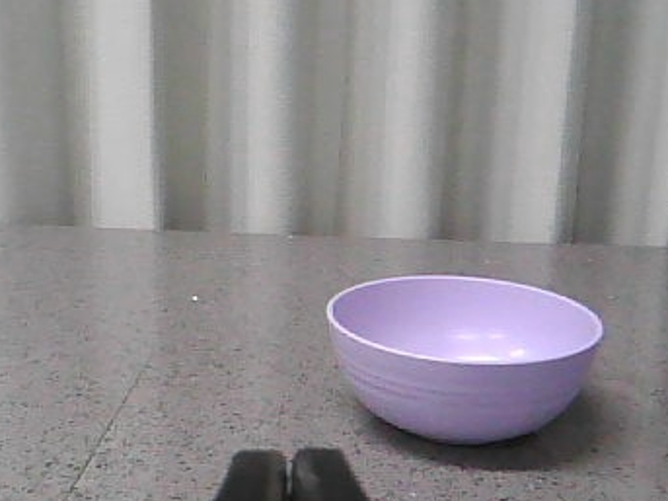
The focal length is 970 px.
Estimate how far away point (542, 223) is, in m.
0.880
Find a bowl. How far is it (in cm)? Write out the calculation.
Position in the image: (515, 369)
Endpoints: (339, 359), (591, 359)
Size in pixels = 591 - 339 = 252 px
Actual size ≈ 11.5 cm
Depth = focal length * actual size / size in pixels = 970 * 11.5 / 252 = 44.3 cm
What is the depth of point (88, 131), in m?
0.907
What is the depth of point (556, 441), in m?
0.480
